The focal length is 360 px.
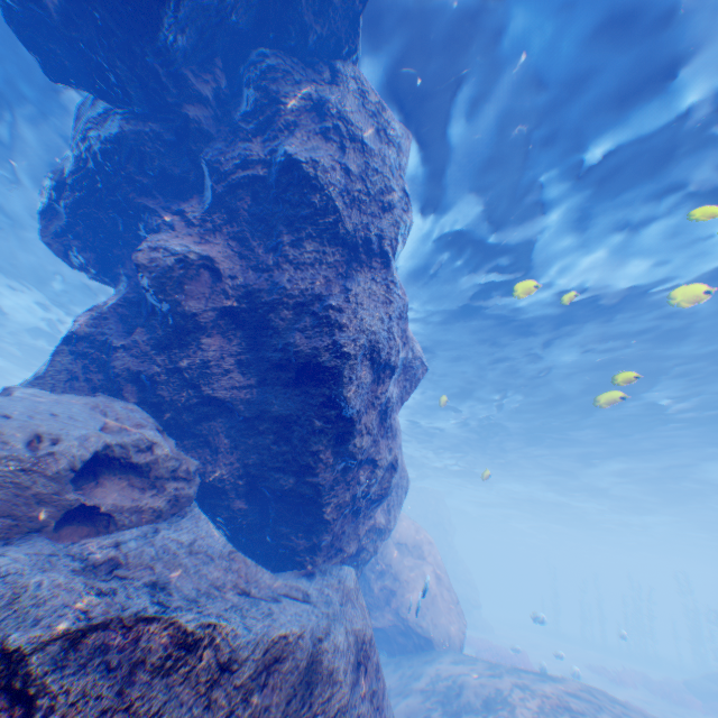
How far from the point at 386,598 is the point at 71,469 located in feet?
40.3

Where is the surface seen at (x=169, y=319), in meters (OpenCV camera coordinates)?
(-3.24, -0.68, 6.15)

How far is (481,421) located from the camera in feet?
74.5

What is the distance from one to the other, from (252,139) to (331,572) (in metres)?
7.89

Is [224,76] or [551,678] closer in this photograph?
[224,76]

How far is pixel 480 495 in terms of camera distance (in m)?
42.4

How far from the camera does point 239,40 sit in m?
5.98

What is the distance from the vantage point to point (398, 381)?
804 centimetres

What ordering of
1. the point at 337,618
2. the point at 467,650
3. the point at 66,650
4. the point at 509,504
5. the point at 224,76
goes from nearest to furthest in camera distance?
the point at 66,650, the point at 337,618, the point at 224,76, the point at 467,650, the point at 509,504

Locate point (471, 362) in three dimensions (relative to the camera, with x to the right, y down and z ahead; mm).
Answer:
(5275, 184, 16797)

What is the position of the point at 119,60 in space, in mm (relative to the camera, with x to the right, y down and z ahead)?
(-3670, -4580, 5500)

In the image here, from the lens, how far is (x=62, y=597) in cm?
282

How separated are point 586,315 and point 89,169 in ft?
47.2

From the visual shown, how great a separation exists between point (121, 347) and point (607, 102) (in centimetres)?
1044

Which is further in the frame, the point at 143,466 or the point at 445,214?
the point at 445,214

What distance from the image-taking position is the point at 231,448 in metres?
6.72

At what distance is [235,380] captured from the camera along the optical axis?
647cm

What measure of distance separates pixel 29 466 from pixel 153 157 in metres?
5.33

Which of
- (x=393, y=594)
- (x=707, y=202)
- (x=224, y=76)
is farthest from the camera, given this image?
(x=393, y=594)

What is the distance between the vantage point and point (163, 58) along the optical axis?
5.57 metres

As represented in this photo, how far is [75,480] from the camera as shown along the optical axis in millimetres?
5105

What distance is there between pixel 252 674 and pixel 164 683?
0.89 m

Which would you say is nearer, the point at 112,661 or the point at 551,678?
the point at 112,661
